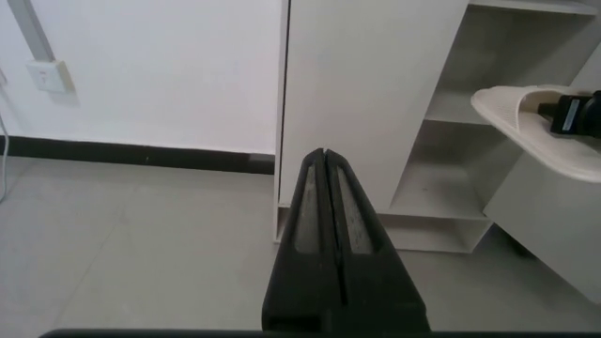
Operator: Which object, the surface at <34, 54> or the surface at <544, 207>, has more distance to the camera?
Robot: The surface at <34, 54>
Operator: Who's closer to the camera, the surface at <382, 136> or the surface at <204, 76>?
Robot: The surface at <382, 136>
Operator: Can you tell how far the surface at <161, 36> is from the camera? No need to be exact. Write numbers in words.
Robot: Seven hundred seventy-five millimetres
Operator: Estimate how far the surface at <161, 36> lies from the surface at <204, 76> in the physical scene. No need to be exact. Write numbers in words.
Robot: One hundred forty-one millimetres
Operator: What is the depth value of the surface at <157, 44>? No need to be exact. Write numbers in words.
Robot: Seven hundred eighty-seven millimetres
